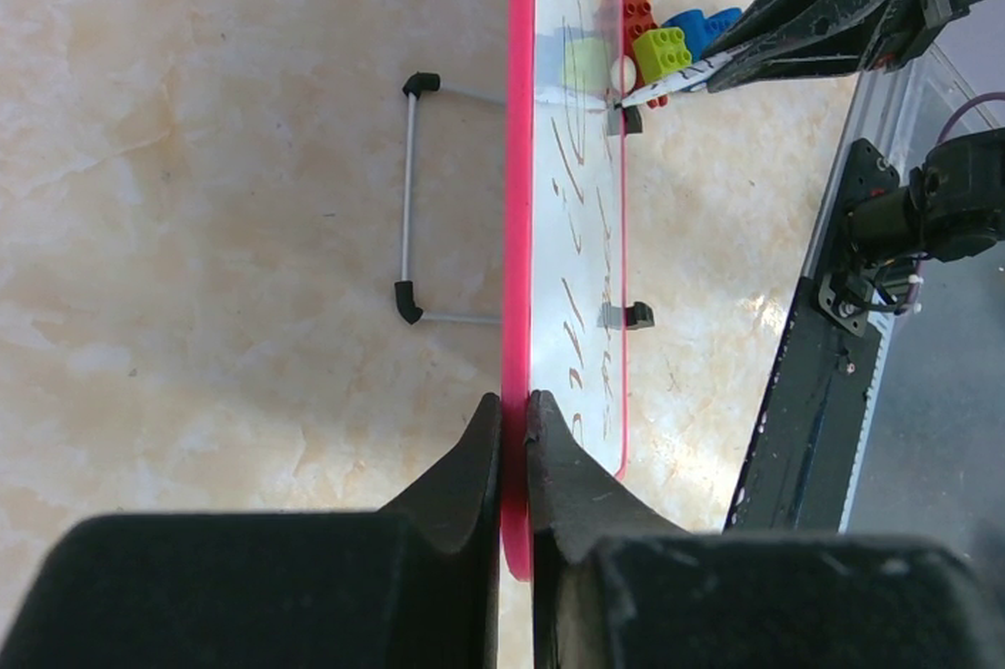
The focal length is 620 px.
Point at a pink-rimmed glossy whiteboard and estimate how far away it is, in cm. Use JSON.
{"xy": [540, 335], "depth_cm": 15.2}
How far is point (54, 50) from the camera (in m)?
0.296
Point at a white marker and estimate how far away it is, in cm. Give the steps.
Location: (695, 74)
Opposite edges: (622, 106), (729, 60)
Span in the image = sqrt((729 - 622)^2 + (106 - 60)^2) = 116 px
Real span ≈ 6.4 cm
Distance from the camera = focal length * real span / span in the image = 620 * 6.4 / 116 = 34.2 cm
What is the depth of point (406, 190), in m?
0.373
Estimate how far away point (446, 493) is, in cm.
8.7
